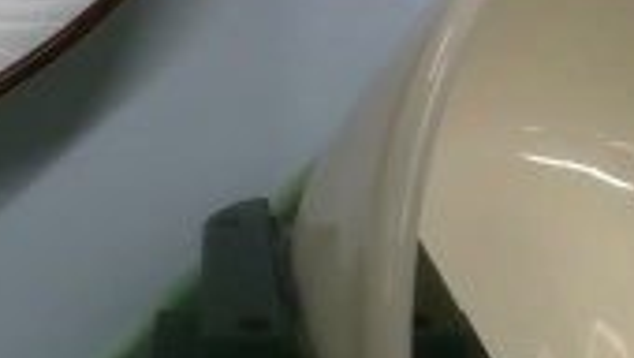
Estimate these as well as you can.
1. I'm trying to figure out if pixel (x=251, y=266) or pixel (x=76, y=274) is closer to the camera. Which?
pixel (x=251, y=266)
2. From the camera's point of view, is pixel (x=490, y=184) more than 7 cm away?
yep
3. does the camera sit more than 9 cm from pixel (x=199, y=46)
yep
